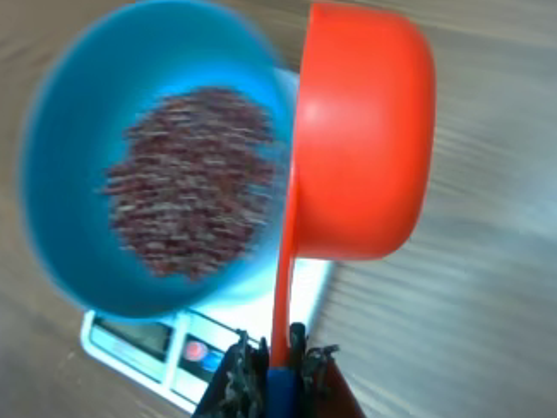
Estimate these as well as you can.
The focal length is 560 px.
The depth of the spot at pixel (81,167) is 34.3 cm.
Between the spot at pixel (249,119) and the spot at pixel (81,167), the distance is 10.8 cm.
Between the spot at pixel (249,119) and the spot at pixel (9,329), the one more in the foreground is the spot at pixel (249,119).
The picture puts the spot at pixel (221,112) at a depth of 33.4 cm.
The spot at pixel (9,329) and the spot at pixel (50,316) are 4.3 cm apart.
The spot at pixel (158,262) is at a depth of 33.2 cm.
